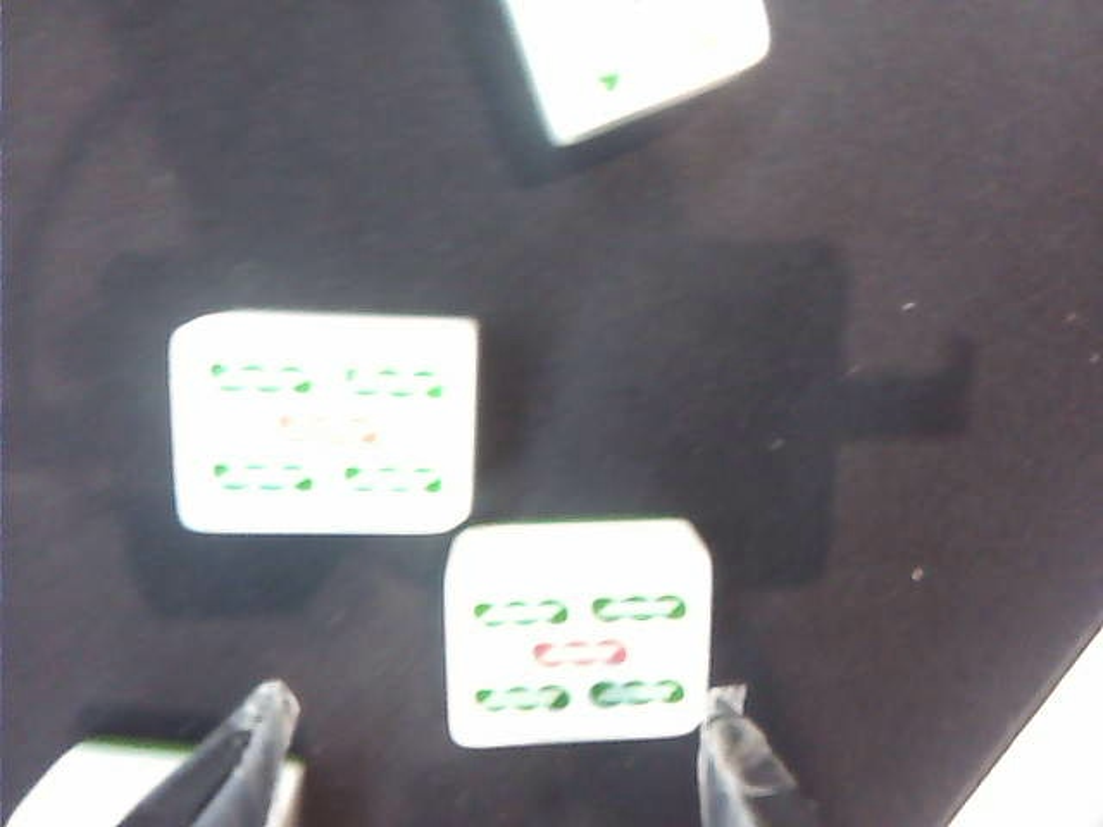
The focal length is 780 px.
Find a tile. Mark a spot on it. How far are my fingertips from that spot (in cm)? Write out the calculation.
Where the fingertips would meet: at (489, 729), depth ≈ 9.5 cm
Tile: at (578, 633), depth ≈ 13.3 cm
Ahead = object depth - fingertip depth = 13.3 - 9.5 = 3.8 cm
Right of the fingertips ≈ 1.1 cm
Down from the fingertips ≈ -0.1 cm
Distance = sqrt(ahead^2 + right^2 + down^2) = sqrt(3.8^2 + 1.1^2 + (-0.1)^2) = 4.0 cm
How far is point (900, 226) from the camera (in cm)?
14.4
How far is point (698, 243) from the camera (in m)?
0.142
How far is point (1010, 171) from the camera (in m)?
0.144
